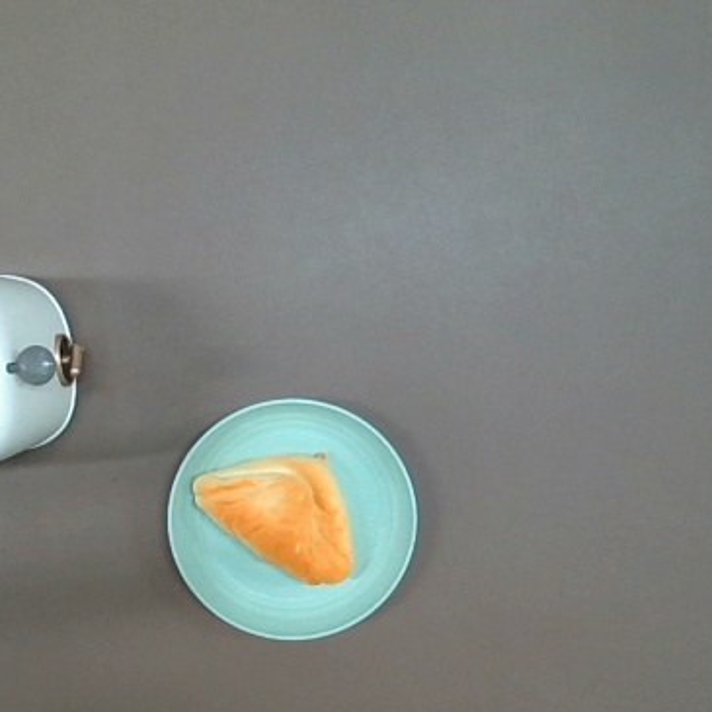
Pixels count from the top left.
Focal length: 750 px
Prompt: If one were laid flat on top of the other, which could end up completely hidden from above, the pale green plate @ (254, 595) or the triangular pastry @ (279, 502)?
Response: The triangular pastry.

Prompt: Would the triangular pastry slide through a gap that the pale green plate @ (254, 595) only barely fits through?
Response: Yes.

